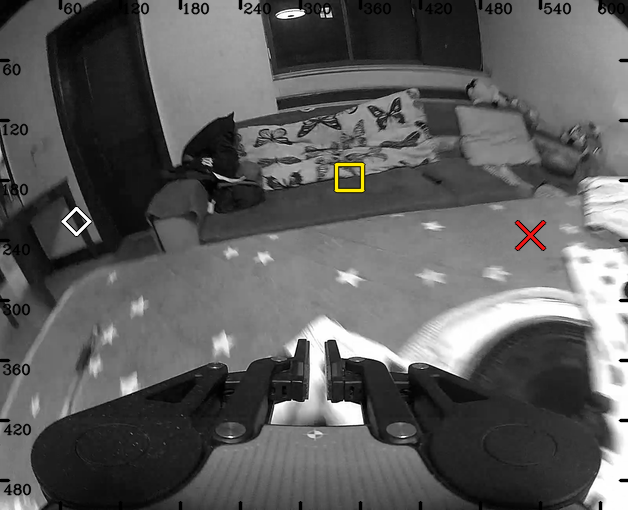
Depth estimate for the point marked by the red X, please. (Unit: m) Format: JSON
{"answer_m": 0.30}
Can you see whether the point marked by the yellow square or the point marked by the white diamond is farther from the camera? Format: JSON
{"answer": "point marked by the white diamond"}
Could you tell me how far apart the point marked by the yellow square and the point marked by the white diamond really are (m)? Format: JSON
{"answer_m": 2.11}
